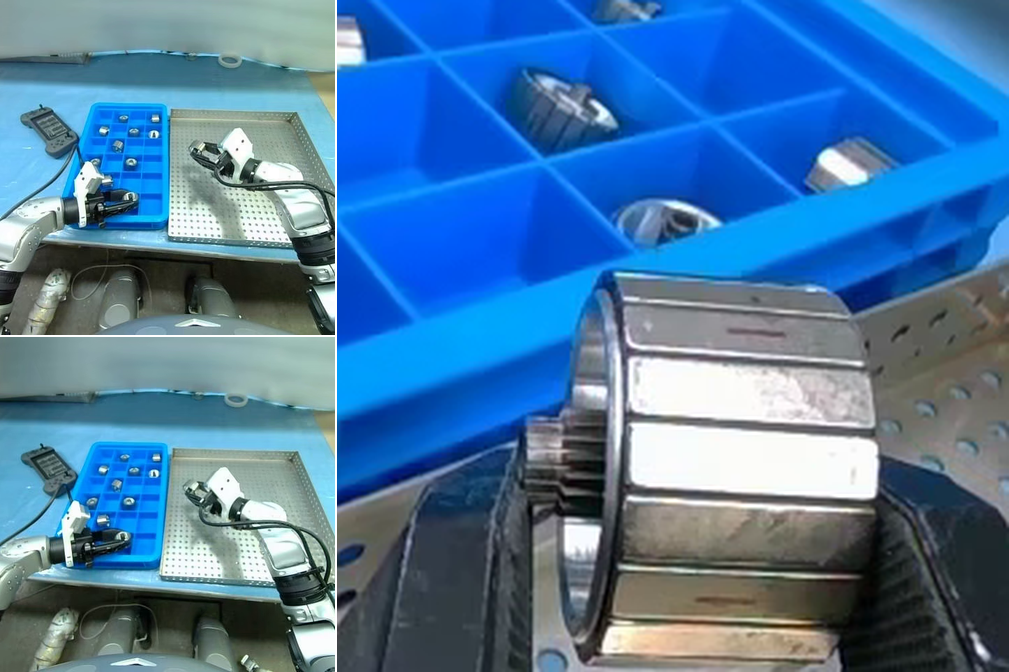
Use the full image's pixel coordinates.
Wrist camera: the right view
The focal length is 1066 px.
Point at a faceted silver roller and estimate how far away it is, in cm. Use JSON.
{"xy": [729, 464], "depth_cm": 8.6}
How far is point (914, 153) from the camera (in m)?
0.29
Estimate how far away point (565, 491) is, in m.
0.10
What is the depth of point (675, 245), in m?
0.21
